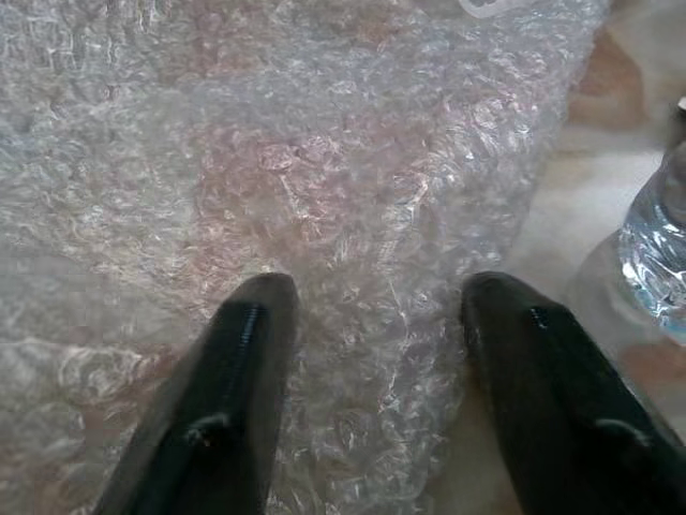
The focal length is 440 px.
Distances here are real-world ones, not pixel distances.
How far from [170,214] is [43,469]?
6.0cm

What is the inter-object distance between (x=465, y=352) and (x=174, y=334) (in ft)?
0.207

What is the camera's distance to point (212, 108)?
12.5cm

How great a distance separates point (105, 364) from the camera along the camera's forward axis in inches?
3.31

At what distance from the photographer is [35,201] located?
11.0 centimetres

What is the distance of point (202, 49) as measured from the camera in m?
0.142

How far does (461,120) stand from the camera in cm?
12.0

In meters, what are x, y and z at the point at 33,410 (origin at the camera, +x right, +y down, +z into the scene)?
(-0.057, 0.028, 0.079)

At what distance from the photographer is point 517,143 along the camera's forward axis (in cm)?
12.2

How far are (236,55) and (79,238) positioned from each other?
77mm

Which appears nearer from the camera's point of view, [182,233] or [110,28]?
[182,233]

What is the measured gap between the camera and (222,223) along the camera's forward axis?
0.110m

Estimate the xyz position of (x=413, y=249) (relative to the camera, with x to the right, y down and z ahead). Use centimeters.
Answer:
(1.6, -0.2, 10.5)

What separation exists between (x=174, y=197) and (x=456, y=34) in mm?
102

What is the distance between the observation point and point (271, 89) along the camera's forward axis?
130mm

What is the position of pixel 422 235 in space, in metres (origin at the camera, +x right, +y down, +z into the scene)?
(0.019, -0.005, 0.106)

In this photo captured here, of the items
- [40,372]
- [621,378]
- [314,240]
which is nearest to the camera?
[621,378]

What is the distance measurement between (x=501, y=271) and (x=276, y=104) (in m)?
0.078

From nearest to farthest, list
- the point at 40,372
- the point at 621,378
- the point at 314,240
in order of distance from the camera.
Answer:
the point at 621,378 → the point at 40,372 → the point at 314,240

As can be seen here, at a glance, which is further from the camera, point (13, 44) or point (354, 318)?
point (13, 44)

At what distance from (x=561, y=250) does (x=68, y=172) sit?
133 millimetres

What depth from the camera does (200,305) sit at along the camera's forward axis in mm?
98

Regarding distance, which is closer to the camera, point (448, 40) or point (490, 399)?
point (490, 399)
